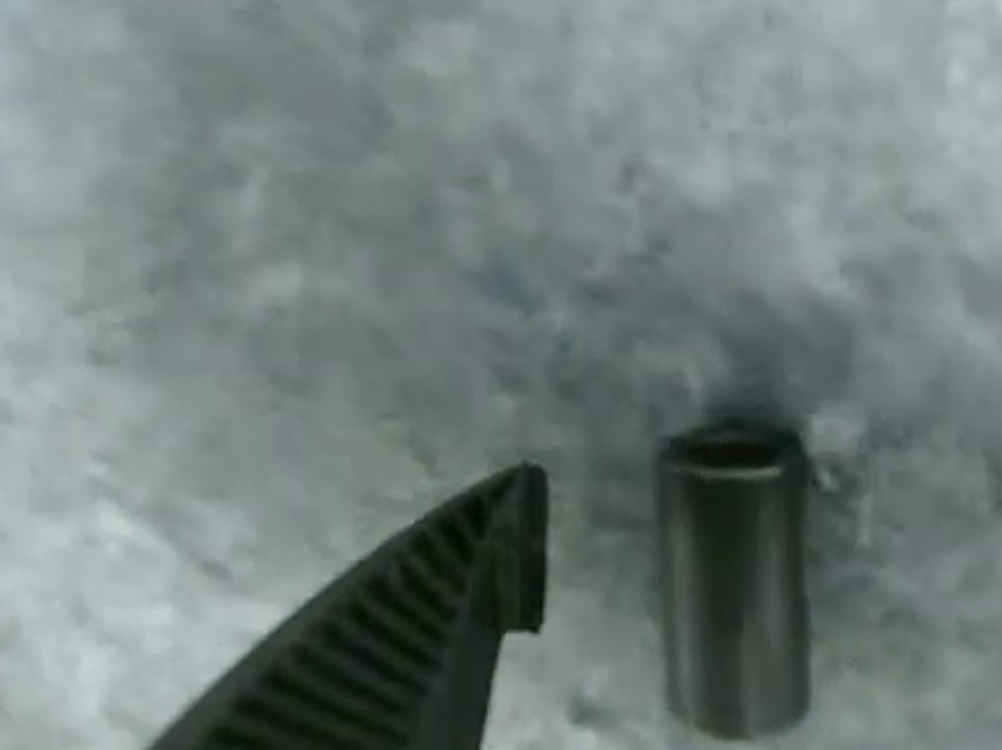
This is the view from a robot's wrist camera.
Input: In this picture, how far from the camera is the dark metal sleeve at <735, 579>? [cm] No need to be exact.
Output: 13 cm
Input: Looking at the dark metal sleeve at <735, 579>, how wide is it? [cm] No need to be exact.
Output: 2 cm
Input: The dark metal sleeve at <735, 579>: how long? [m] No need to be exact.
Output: 0.04 m
